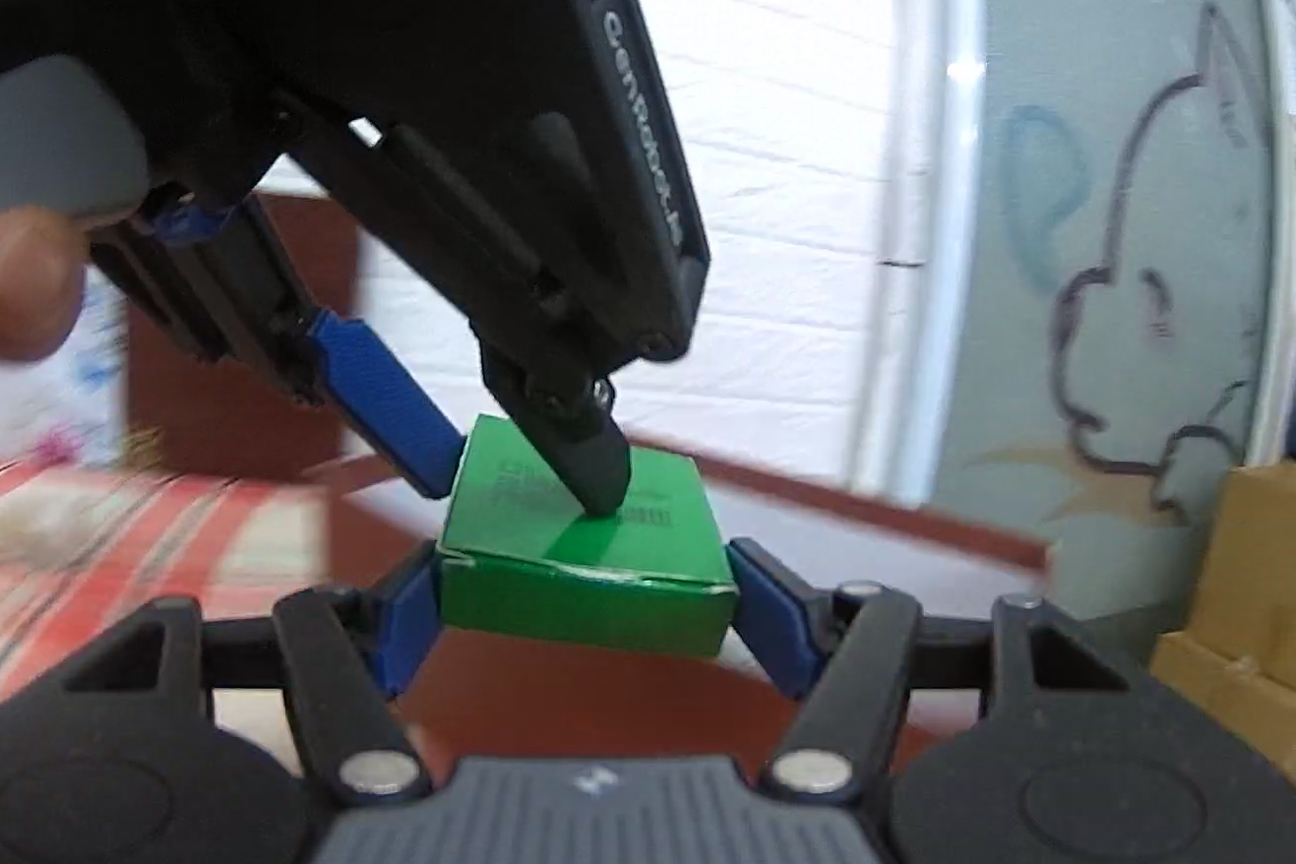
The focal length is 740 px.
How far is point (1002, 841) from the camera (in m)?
0.043
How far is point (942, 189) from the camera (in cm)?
64.7
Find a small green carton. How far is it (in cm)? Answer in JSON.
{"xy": [583, 573], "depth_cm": 12.2}
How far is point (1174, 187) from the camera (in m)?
0.759
